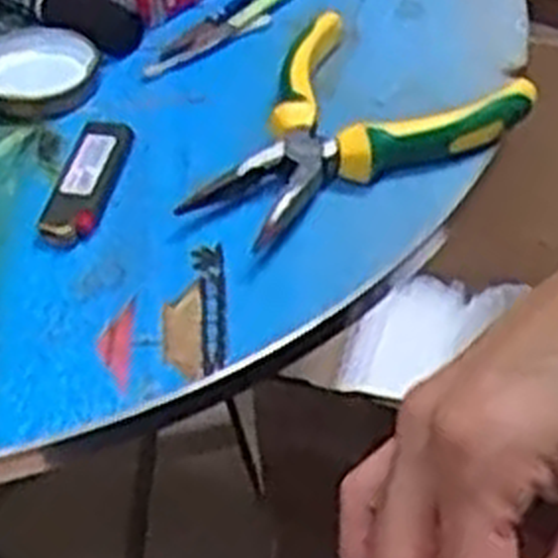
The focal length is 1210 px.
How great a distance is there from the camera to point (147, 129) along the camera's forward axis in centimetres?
50.8

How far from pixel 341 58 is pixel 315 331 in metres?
0.17

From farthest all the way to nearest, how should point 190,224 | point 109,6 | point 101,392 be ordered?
point 109,6, point 190,224, point 101,392

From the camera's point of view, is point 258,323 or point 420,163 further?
point 420,163

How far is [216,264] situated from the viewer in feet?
1.46

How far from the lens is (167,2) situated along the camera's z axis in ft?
1.84

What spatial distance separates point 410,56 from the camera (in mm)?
543

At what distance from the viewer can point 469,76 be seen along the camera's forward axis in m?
0.53

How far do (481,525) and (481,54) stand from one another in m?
0.28

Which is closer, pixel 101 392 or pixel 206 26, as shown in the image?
pixel 101 392

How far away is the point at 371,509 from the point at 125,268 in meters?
0.13

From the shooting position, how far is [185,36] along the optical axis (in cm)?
55.5

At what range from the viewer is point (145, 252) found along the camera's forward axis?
1.475ft

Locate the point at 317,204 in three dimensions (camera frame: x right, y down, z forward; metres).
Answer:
(0.015, -0.028, 0.463)

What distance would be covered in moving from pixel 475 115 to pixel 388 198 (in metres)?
0.05

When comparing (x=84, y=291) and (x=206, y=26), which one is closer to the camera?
(x=84, y=291)

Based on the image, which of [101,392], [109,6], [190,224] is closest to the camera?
[101,392]

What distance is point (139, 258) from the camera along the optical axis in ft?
1.47

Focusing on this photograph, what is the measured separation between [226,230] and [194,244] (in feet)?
0.04

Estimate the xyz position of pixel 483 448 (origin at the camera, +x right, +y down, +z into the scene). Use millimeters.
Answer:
(53, 44, 318)

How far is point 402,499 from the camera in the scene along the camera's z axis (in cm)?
34.2

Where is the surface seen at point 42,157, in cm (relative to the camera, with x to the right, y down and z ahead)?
(-9.8, -5.0, 49.5)

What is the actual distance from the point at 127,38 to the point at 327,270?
174 millimetres
